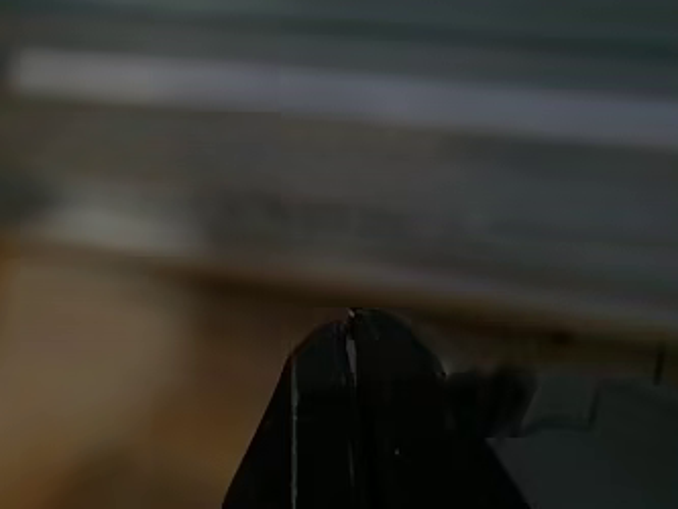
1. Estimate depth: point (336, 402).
Approximately 0.084 m.
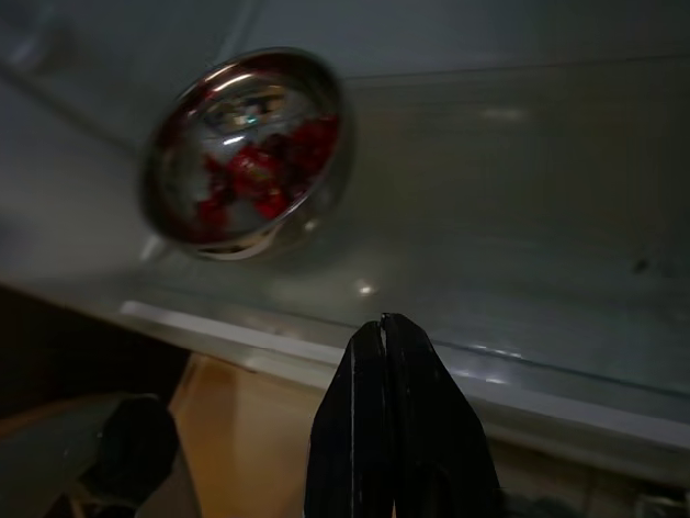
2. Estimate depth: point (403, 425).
Approximately 0.073 m.
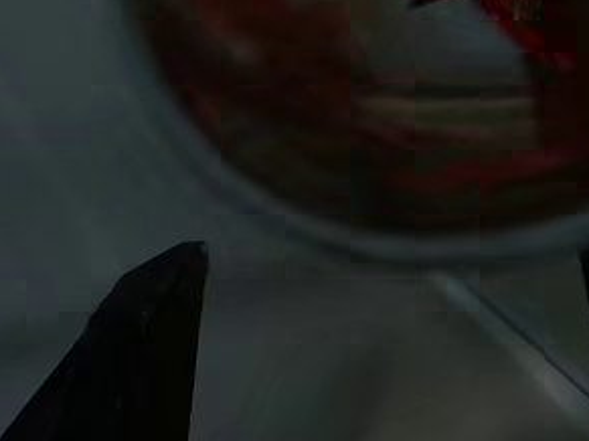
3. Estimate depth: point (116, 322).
Approximately 0.090 m.
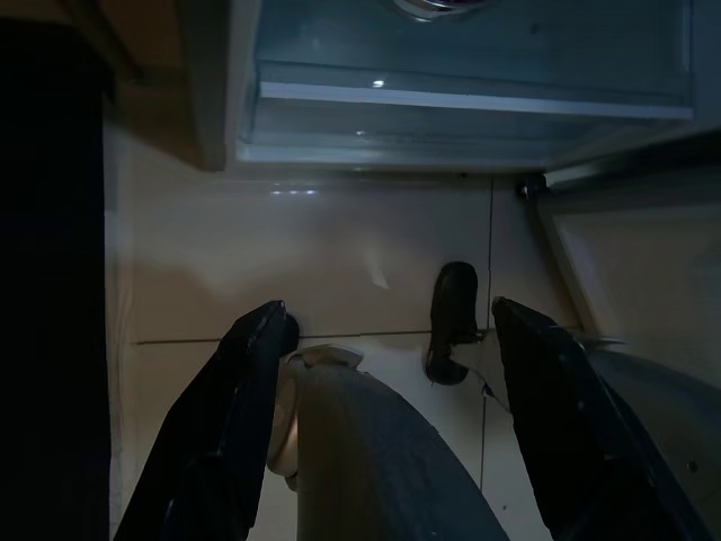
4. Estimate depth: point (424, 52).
Approximately 0.417 m.
